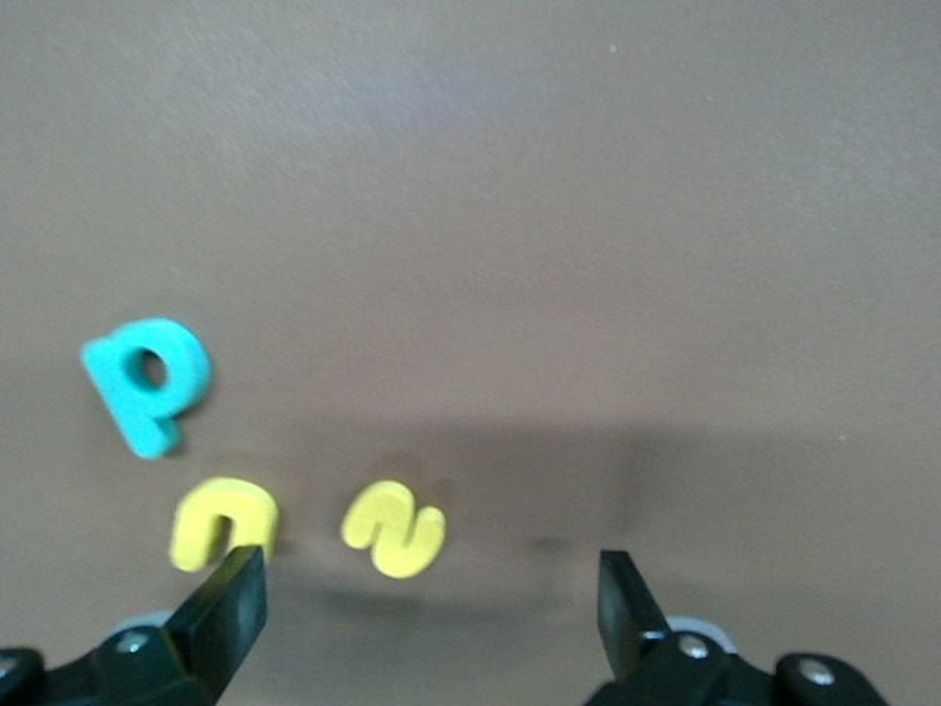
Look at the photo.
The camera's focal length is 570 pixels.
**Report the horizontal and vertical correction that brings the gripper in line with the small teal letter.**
Roughly 71 mm left and 50 mm up.

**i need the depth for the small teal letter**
The depth is 139 mm.

